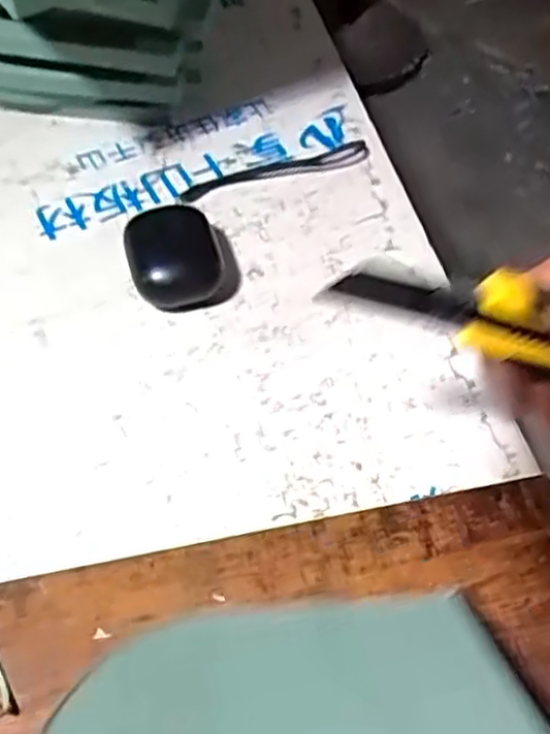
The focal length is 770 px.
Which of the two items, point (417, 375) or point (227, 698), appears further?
point (417, 375)

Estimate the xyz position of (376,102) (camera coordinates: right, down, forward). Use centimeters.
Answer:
(25.8, -67.1, 202.9)

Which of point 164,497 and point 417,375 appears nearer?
point 164,497

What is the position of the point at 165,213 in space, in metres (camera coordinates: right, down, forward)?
(-0.061, -0.085, 0.437)

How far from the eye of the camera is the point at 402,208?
48.2 cm

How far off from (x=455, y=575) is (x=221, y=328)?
179mm

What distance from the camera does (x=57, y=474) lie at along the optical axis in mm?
367

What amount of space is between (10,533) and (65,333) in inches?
4.48

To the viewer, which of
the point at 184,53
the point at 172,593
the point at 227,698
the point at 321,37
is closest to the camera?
the point at 227,698

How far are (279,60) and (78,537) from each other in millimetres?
397

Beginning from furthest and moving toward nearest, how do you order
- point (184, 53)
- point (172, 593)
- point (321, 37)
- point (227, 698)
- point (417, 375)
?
point (321, 37)
point (184, 53)
point (417, 375)
point (172, 593)
point (227, 698)

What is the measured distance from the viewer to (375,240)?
0.47 m

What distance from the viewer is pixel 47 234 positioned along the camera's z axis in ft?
1.50

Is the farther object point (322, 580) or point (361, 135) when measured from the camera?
point (361, 135)

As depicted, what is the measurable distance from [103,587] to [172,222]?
20.5 centimetres

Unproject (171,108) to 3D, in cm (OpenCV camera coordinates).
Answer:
(-6.6, -16.3, 50.3)

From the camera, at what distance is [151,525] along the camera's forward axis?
0.35 m

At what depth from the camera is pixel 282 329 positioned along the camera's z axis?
42.3 cm

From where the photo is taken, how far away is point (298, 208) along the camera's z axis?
48.1 centimetres

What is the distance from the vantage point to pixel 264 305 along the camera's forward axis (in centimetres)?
43.3

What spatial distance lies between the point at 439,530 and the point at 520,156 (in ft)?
5.52

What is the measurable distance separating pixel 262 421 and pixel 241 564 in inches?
3.11

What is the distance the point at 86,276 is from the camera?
44.0 centimetres
